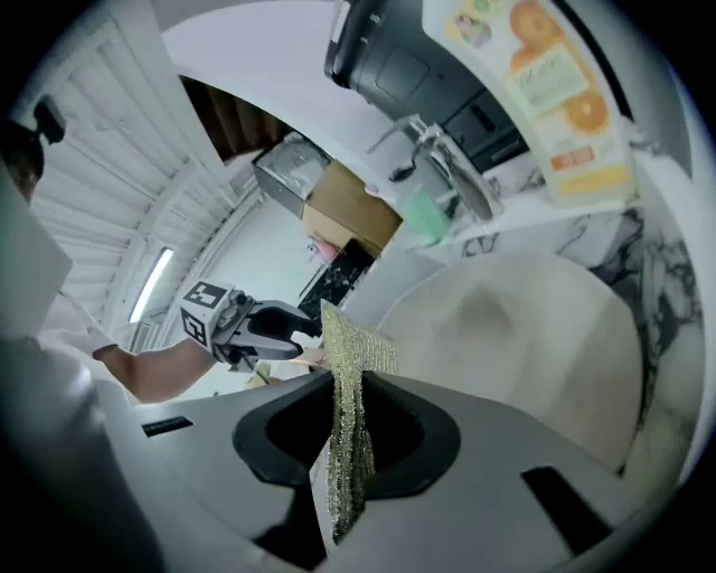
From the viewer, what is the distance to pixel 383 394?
0.076 m

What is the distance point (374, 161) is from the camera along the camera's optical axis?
626mm

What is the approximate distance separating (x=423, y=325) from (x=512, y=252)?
0.176 m

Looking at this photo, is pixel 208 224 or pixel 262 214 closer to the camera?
pixel 208 224

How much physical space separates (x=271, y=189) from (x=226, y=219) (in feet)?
6.454

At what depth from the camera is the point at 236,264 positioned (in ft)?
9.391

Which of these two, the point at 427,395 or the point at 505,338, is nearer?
the point at 427,395

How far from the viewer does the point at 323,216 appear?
75.2 centimetres

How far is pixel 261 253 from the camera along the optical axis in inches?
117.43

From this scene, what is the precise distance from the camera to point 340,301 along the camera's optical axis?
0.820 metres

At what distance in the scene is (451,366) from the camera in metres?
0.236

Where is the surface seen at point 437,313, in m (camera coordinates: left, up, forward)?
(-0.140, -0.045, 0.271)

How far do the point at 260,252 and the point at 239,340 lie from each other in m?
3.330

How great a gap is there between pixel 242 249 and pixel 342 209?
9.959 ft

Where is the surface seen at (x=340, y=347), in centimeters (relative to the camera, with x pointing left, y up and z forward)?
(1.0, -3.8, 10.5)

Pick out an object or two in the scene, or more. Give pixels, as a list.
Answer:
- yellow-green mesh scrubber [349,381]

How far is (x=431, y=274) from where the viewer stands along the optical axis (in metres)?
0.382

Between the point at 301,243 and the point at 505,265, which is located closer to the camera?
the point at 505,265
